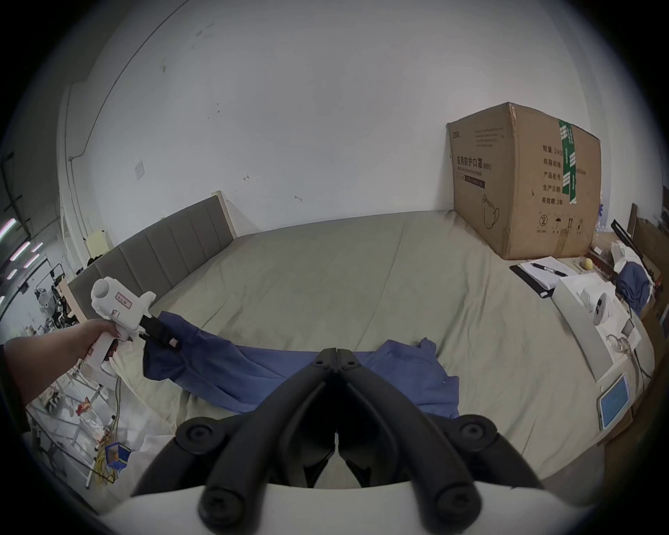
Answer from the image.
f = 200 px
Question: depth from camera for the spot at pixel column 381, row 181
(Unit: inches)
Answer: 40.4 inches

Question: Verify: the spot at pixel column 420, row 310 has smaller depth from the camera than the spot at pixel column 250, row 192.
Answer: Yes

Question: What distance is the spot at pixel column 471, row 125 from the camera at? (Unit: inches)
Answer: 20.6 inches

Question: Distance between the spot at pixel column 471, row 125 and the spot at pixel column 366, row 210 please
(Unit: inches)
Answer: 29.1 inches

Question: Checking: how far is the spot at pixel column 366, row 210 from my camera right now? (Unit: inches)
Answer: 44.6 inches

